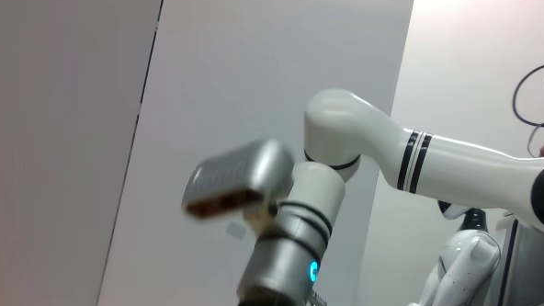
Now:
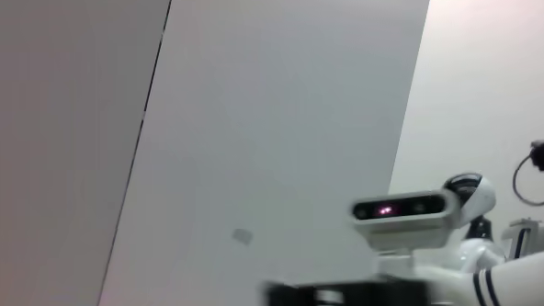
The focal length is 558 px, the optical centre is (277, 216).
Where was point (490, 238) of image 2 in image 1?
[484, 228]
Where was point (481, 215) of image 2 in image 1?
[475, 206]
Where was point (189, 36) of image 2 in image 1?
[182, 35]
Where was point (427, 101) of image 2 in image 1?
[422, 94]
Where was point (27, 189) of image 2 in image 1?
[25, 188]
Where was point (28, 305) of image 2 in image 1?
[29, 301]
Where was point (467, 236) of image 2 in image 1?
[462, 227]
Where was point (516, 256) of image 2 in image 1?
[511, 247]
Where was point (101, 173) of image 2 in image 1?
[97, 171]
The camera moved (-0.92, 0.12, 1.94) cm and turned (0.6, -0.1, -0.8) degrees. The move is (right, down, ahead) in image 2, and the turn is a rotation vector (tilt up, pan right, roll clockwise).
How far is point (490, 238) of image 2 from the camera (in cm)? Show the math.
Match in image 1: (484, 228)
Lens distortion: small
With the camera's turn undone = (484, 228) rotated by (-0.6, 0.1, 0.8) degrees = (485, 237)
Disparity in x = 485 - 490 = -5 px, too small to triangulate
Depth ~ 202.9 cm
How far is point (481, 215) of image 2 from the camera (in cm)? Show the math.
Match in image 1: (475, 206)
Lens distortion: small
With the camera's turn undone = (475, 206) rotated by (-0.6, 0.1, 0.8) degrees = (476, 215)
Disparity in x = 476 - 481 = -5 px, too small to triangulate
Depth ~ 206.6 cm
